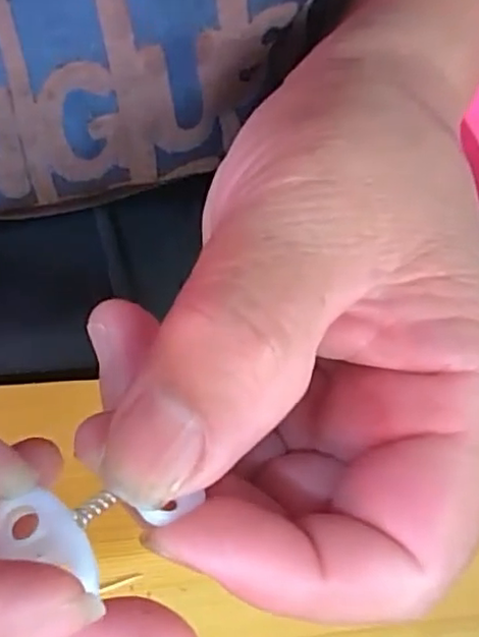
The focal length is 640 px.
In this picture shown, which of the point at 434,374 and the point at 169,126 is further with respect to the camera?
the point at 169,126

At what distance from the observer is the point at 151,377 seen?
0.319 ft

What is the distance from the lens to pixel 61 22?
158mm

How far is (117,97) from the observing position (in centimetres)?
16.4

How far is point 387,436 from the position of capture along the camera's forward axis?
0.354 feet

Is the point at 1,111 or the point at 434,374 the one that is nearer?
the point at 434,374

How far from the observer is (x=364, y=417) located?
112 millimetres

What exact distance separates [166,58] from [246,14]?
0.021 metres

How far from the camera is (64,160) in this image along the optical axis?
0.547 feet

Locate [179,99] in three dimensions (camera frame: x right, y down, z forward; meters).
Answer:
(-0.016, -0.054, 0.167)

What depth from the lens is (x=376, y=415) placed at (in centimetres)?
11.1

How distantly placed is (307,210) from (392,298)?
22mm

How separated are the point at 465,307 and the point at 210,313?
45mm

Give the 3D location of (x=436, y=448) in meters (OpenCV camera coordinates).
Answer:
(0.030, 0.021, 0.102)

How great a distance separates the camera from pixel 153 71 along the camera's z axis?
16.3 cm

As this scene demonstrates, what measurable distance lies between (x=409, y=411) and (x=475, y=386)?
1.1 centimetres

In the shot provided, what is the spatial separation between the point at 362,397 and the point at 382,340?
11 mm

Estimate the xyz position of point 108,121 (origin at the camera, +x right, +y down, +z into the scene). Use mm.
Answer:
(-34, -49, 165)

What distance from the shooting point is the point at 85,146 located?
166mm

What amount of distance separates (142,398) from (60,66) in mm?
101
